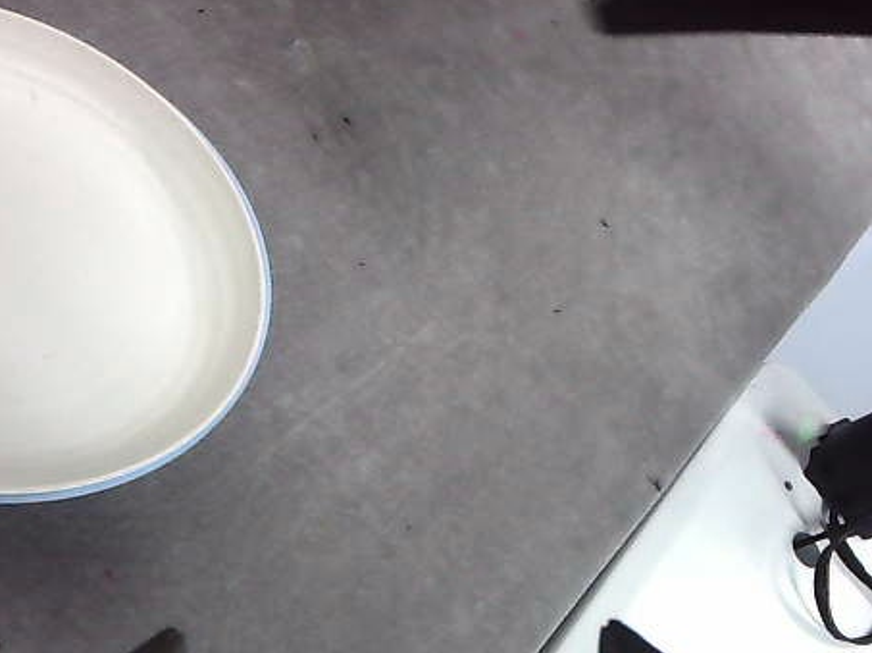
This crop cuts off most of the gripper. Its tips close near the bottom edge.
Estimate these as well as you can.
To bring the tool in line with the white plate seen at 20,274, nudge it left.
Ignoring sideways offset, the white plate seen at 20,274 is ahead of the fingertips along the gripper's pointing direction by 22.6 centimeters.
